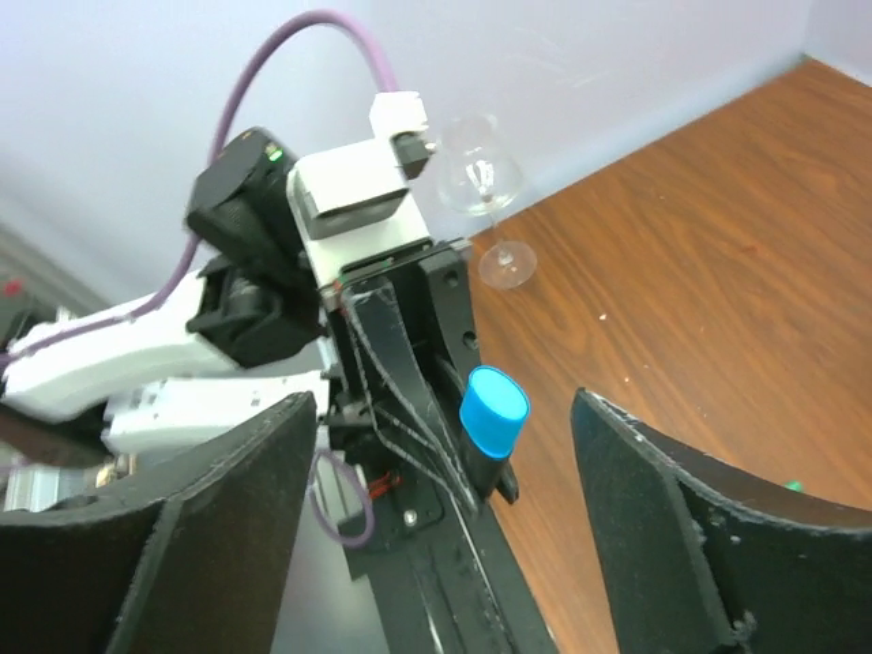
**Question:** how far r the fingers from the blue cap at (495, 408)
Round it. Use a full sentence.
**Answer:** Measured at the fingertips, my distance to the blue cap at (495, 408) is 5 cm.

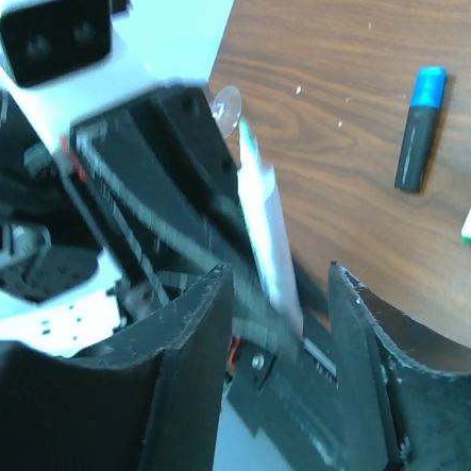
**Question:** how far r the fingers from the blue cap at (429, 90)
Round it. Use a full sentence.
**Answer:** Measured at the fingertips, my distance to the blue cap at (429, 90) is 27 cm.

